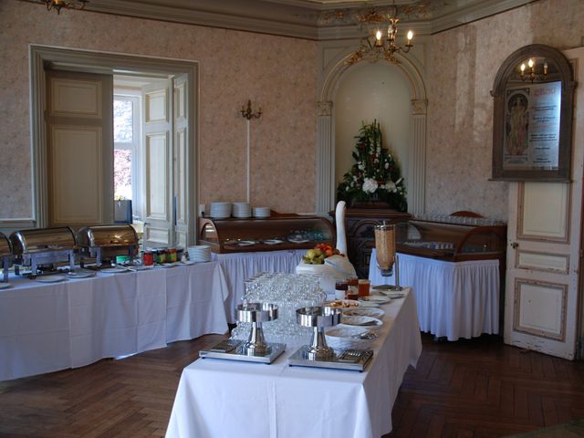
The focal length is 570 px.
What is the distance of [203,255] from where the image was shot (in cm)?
555

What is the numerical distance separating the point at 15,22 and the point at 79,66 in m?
0.74

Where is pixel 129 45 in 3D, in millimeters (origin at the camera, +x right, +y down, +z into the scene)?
(-1796, -1917, 6262)

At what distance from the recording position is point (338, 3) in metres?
6.99

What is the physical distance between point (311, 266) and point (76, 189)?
3.92 meters

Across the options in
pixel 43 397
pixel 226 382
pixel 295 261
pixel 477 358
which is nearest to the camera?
pixel 226 382

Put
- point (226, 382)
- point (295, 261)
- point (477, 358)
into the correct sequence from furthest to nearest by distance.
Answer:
point (295, 261), point (477, 358), point (226, 382)

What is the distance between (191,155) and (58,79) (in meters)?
1.69

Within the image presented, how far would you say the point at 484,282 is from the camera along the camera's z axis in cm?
547

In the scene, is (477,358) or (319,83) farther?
(319,83)

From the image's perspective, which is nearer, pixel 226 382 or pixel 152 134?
pixel 226 382

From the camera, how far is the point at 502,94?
5.44 m

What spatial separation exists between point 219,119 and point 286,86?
993mm

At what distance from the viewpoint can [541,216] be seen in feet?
16.9

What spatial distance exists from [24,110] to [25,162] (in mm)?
533

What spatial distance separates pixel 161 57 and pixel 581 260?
4784 millimetres

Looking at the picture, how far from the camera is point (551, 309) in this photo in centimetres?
508

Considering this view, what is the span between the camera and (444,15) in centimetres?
655

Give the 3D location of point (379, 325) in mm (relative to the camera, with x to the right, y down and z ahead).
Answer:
(454, 554, 2961)

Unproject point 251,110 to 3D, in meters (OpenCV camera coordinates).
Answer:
(-0.50, -1.32, 6.95)

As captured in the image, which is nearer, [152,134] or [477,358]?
[477,358]

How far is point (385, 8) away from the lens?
22.7 feet

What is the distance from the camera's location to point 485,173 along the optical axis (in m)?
6.09
